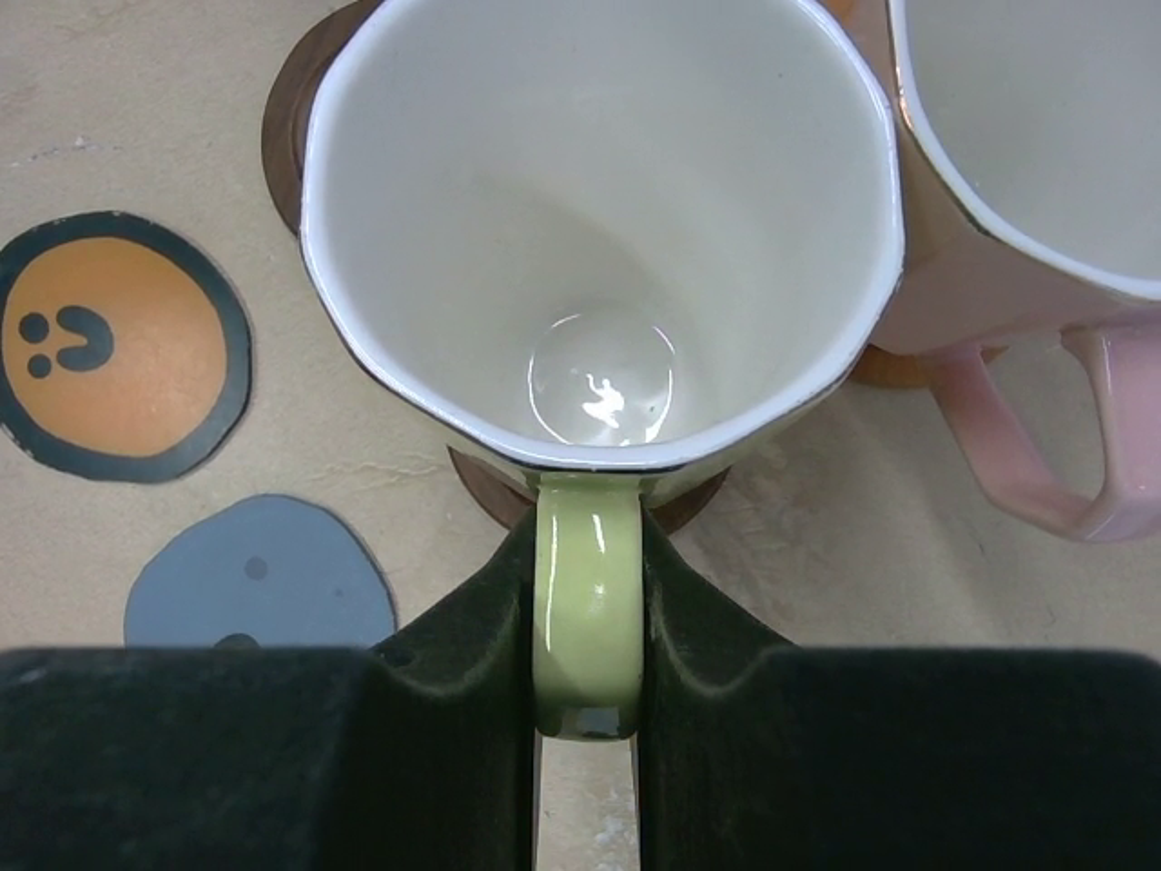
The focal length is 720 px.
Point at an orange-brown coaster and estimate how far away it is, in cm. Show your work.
Pixel: (122, 325)
Endpoints: (125, 213), (125, 479)
Apparent size = 479 − 213 = 266 px
Actual size ≈ 8.4 cm
Depth = focal length × actual size ÷ apparent size = 720 × 8.4 ÷ 266 = 22.7 cm
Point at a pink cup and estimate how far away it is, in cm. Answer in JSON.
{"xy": [1038, 162], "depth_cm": 15.4}
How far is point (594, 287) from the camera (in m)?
0.171
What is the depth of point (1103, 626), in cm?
21.0
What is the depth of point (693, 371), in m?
0.174
